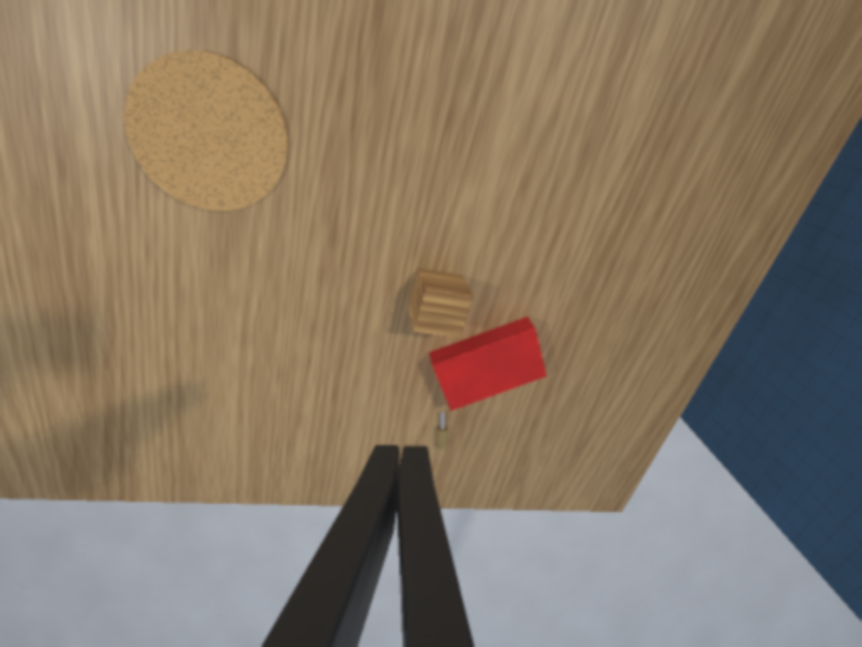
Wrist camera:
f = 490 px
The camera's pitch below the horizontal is 58°.
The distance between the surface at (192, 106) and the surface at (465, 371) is 10.2 inches.
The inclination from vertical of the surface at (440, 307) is 90°.
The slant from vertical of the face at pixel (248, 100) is 90°.
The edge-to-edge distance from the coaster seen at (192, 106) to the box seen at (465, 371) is 6.8 inches.
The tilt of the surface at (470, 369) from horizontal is 0°.
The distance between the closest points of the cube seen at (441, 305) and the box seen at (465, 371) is 1.0 inches.
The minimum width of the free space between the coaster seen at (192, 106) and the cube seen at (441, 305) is 4.5 inches.
